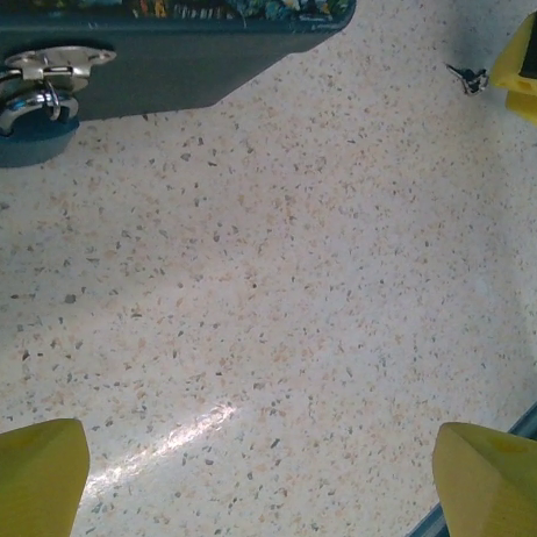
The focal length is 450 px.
How far forward, along the gripper's axis, is the small dark padlock @ (30,122) from the tips of the jaws? Give it in cm. Number only. Answer: 6.2
Vertically, in the tool's frame, how far is it from the tool tip's line to the small dark padlock @ (30,122)? Give it in cm. Answer: up 5.5
Is the gripper currently to the right of the small dark padlock @ (30,122), so that it must move left? Answer yes or no. Answer: Yes.
